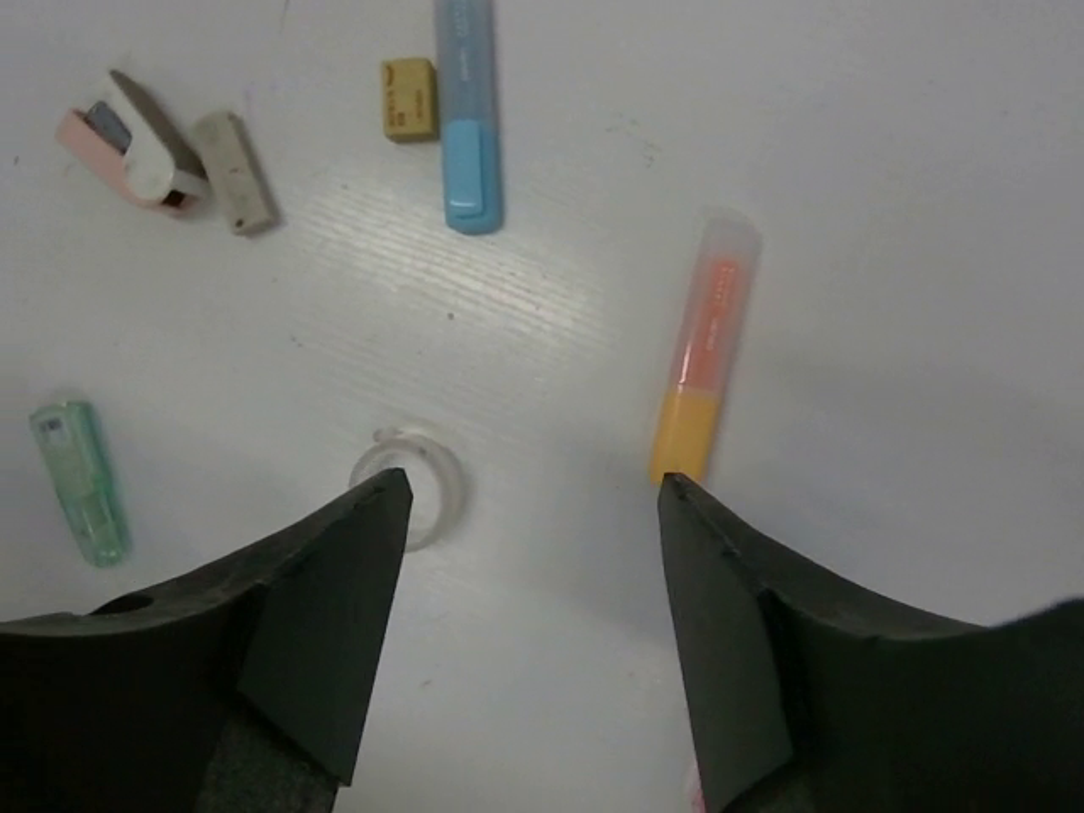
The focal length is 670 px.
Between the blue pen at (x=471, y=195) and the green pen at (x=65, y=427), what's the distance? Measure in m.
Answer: 0.229
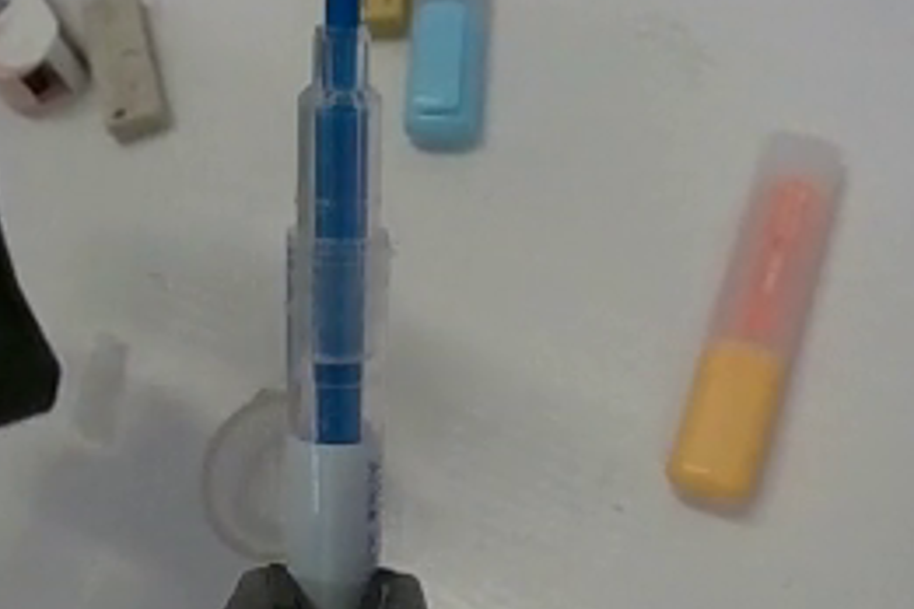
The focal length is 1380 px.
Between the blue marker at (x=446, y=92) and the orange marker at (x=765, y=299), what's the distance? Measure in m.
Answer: 0.120
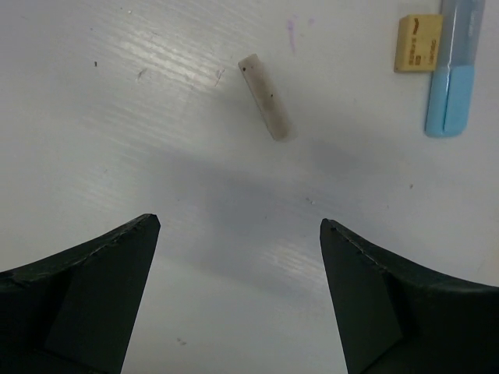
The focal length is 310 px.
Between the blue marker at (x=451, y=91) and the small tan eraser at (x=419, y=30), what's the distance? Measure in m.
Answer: 0.043
